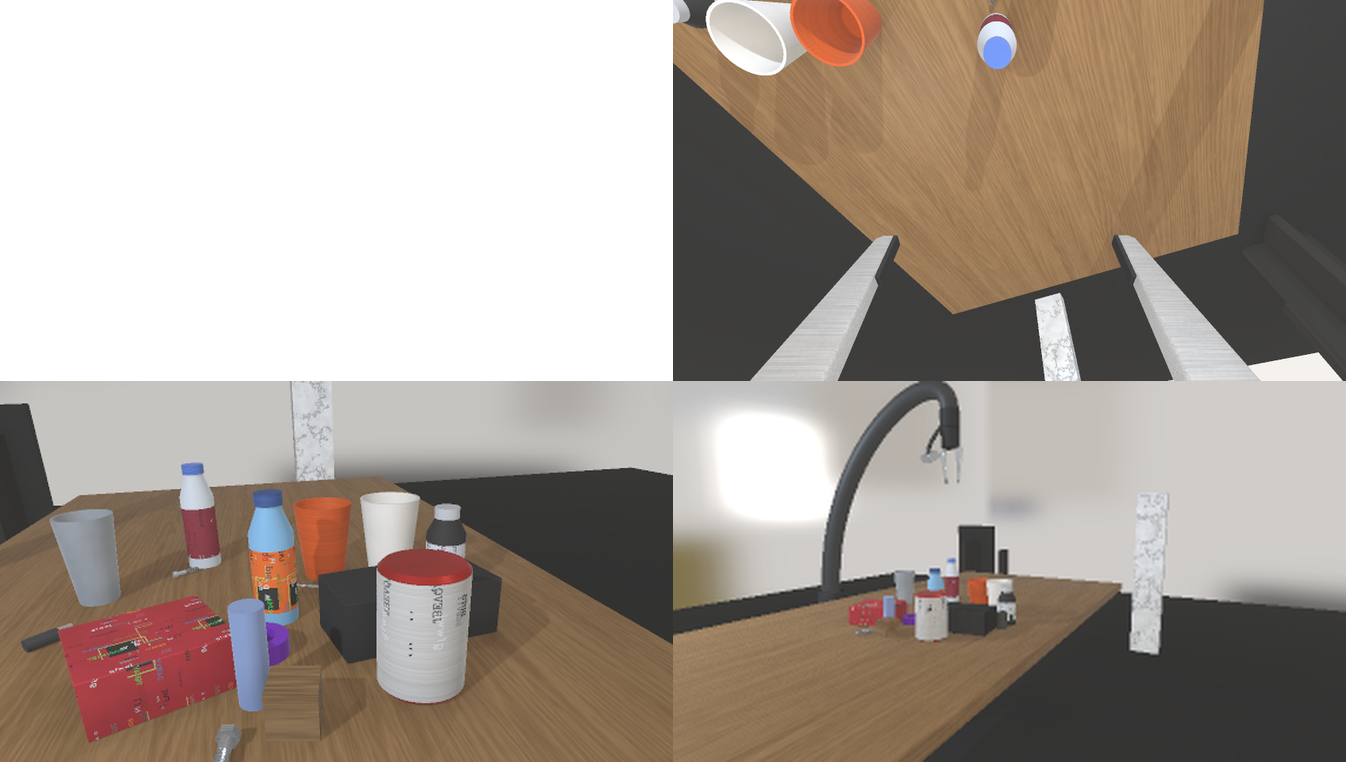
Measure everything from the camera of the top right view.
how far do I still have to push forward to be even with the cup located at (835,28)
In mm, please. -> Around 365 mm forward.
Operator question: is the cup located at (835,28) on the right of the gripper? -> no
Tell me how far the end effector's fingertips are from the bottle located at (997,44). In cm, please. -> I'd put it at 25.6 cm.
